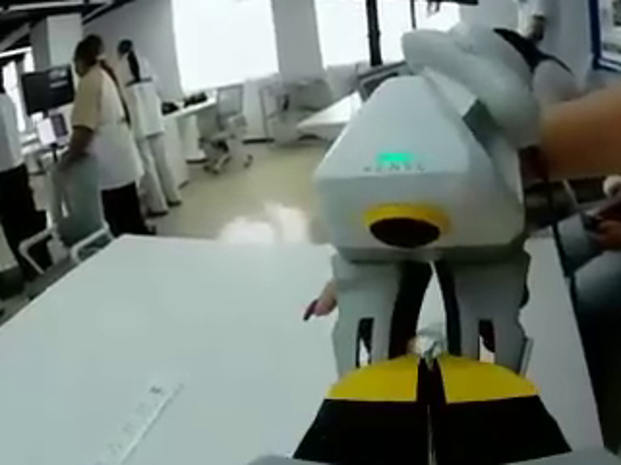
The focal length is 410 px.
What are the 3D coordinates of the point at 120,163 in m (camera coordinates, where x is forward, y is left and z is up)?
(2.005, 1.030, 0.310)

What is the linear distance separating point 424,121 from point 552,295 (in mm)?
593

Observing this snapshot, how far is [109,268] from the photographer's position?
1.01 m

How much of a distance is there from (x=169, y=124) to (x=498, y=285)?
438.3 cm

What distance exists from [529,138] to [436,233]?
0.148ft

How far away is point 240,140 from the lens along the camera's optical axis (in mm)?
4780

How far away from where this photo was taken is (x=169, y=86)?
5.64m

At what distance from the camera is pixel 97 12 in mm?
5538

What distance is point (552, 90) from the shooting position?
1470 millimetres

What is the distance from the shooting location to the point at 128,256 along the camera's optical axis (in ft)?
3.48

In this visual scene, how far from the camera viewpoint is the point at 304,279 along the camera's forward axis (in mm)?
802

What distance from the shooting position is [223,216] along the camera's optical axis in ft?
11.23

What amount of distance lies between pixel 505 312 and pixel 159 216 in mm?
3855

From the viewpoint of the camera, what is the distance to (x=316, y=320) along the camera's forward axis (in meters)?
0.68

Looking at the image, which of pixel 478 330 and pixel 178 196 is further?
pixel 178 196

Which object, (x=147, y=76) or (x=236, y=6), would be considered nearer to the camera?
(x=147, y=76)

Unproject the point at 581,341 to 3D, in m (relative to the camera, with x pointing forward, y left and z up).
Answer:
(0.465, -0.358, -0.169)

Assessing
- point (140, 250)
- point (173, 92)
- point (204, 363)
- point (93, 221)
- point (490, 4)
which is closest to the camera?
point (204, 363)

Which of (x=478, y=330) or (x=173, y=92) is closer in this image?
(x=478, y=330)

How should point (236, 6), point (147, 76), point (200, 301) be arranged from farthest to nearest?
1. point (236, 6)
2. point (147, 76)
3. point (200, 301)

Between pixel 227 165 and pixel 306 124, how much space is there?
270.0 cm

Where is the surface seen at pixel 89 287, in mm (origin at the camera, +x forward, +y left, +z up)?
(928, 568, -157)

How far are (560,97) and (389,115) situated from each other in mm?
1787
